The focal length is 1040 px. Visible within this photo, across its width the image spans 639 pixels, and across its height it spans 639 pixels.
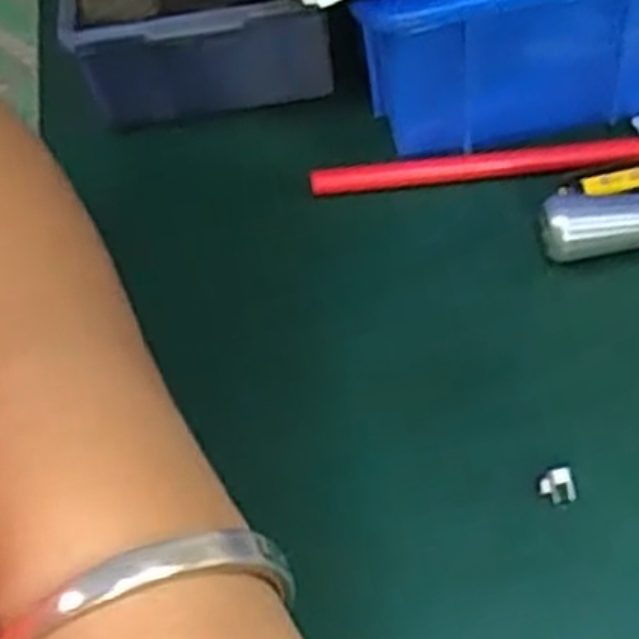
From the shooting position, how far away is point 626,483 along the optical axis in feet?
1.024

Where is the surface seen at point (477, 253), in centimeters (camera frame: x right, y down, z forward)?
(5.5, -2.3, 36.1)

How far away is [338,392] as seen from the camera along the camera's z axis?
0.354 m

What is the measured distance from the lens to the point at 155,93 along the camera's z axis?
388mm

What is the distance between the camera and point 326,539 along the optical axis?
324mm

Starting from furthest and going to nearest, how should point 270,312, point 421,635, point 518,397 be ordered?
point 270,312, point 518,397, point 421,635

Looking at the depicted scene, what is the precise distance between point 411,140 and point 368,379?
8.8cm

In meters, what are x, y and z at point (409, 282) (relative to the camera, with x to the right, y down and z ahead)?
(0.032, -0.013, 0.362)

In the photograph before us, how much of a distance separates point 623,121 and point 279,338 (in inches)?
5.96

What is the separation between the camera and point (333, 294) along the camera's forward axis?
0.369m

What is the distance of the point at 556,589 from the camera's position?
11.82 inches

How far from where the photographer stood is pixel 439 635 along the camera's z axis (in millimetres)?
300

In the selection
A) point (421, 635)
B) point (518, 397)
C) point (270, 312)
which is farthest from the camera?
point (270, 312)

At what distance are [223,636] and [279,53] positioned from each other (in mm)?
259

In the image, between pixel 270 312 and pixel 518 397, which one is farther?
pixel 270 312

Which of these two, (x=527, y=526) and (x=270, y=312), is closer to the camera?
(x=527, y=526)

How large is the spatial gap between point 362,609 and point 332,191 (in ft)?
0.491

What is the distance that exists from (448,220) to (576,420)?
3.43 inches

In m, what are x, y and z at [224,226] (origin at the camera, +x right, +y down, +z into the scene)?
(-0.036, -0.035, 0.395)

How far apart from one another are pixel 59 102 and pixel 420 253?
14.8cm

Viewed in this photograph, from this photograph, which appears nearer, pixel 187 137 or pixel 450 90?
pixel 450 90

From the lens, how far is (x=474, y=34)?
1.054ft

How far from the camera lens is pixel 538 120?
0.371 m
